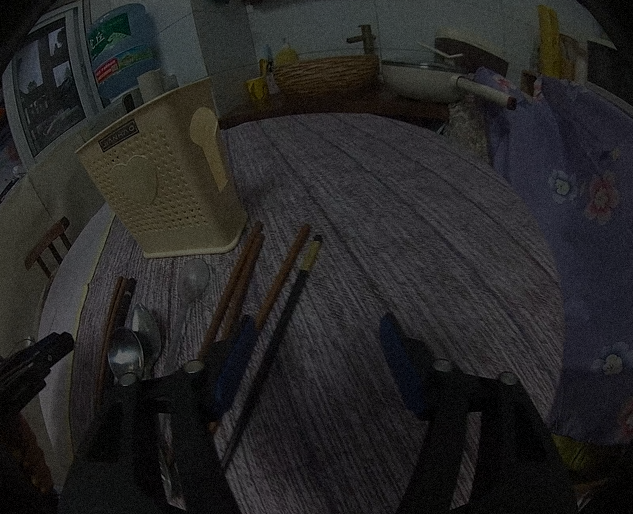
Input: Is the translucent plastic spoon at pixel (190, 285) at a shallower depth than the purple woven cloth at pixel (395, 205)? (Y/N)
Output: Y.
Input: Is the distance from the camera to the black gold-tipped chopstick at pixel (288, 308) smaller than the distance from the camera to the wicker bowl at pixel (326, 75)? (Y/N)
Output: Y.
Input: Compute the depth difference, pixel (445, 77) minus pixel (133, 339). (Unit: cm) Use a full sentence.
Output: The depth offset of pixel (445, 77) relative to pixel (133, 339) is 30.6 cm.
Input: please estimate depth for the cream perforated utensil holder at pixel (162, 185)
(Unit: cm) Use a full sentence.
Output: The distance from the camera to the cream perforated utensil holder at pixel (162, 185) is 16.6 cm.
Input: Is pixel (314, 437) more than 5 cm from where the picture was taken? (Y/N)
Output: Y.
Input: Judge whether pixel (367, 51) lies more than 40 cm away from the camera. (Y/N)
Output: Y.
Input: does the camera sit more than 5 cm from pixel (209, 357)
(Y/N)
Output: Y.
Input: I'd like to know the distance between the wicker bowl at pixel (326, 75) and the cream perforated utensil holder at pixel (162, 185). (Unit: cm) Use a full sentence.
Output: The 3D distance between the wicker bowl at pixel (326, 75) and the cream perforated utensil holder at pixel (162, 185) comes to 64.4 cm.
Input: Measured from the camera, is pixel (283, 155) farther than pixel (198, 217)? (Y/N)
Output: Y.
